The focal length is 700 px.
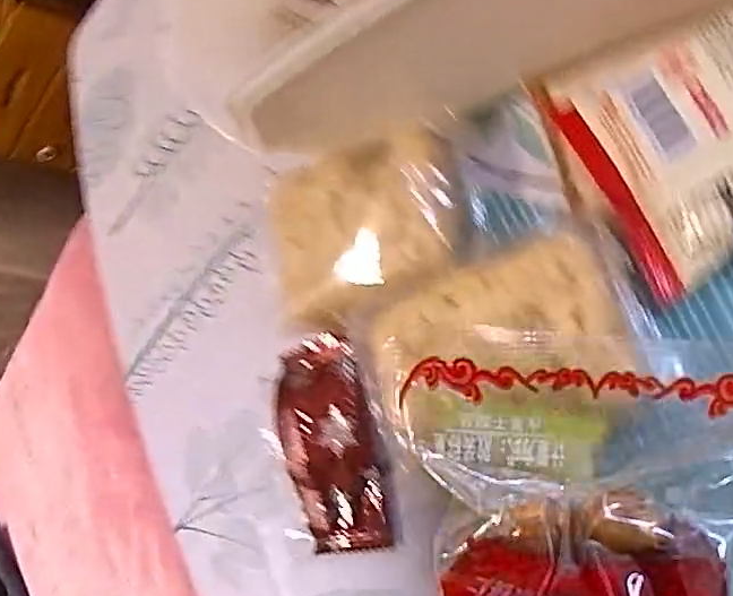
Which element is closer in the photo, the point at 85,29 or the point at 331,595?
the point at 331,595

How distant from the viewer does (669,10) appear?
7.30 inches

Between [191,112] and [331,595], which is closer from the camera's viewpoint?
[331,595]

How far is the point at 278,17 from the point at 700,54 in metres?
0.171

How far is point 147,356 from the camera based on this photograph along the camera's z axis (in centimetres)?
36.9

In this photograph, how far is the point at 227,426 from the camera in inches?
12.59

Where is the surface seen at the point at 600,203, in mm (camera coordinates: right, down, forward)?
(68, -30, 198)

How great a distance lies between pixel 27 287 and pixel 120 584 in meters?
1.006

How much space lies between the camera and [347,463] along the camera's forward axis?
0.253 meters

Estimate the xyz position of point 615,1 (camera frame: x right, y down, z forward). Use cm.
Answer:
(6.5, -9.0, 18.1)

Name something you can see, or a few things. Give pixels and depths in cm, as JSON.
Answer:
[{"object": "printed box", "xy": [730, 131], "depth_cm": 16.5}]

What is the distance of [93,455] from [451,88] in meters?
0.554

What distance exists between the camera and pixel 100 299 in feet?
2.105

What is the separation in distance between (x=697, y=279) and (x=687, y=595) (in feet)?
0.369

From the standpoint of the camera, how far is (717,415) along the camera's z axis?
0.306 ft

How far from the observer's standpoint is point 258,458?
0.304 m

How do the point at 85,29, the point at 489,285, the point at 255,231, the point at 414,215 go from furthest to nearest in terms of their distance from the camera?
the point at 85,29 → the point at 255,231 → the point at 414,215 → the point at 489,285

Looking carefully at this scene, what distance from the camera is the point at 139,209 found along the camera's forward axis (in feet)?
1.281
